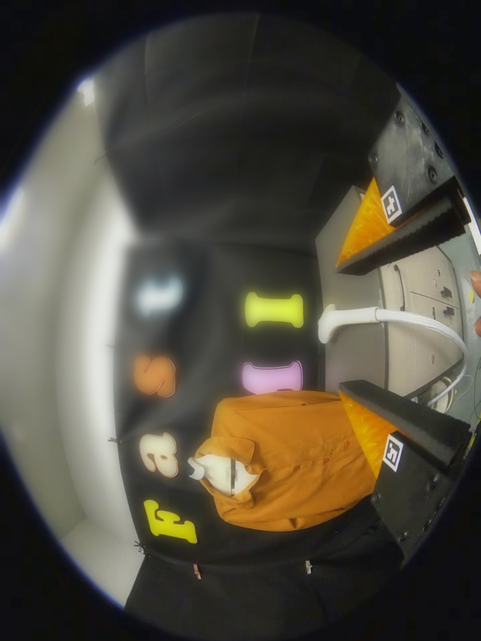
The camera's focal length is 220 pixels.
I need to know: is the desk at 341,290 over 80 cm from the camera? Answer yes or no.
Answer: No.
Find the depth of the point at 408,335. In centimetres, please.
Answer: 33
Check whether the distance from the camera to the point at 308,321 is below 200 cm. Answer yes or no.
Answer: Yes.
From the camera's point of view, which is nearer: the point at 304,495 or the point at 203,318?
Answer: point at 304,495
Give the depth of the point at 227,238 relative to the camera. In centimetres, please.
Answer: 106
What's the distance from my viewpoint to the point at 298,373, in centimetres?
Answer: 95
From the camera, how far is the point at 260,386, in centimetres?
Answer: 94
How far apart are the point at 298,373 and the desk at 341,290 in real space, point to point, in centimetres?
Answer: 53
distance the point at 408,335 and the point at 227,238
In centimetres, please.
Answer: 99
